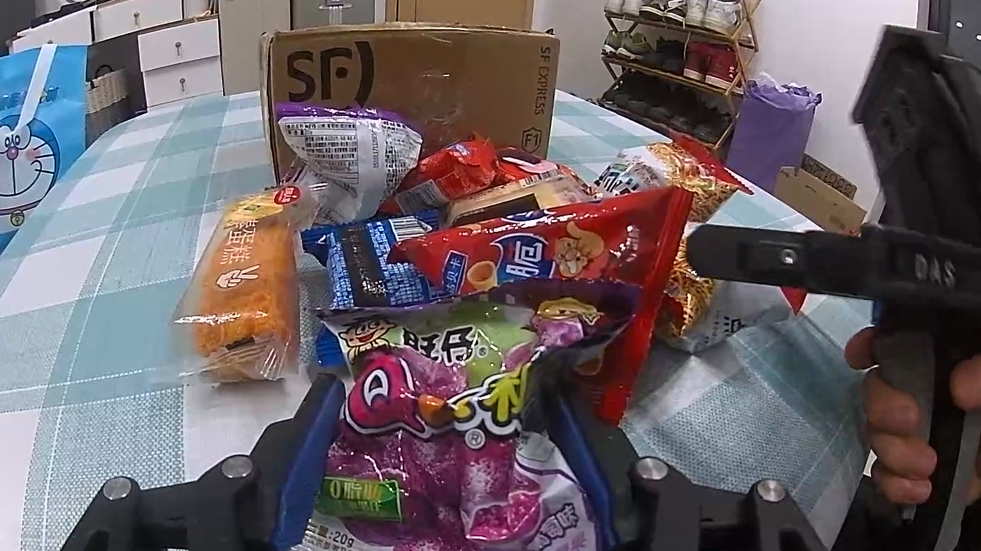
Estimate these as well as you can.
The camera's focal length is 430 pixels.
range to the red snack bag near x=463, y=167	11 inches.
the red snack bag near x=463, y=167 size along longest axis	3 inches.
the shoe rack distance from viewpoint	57 inches.
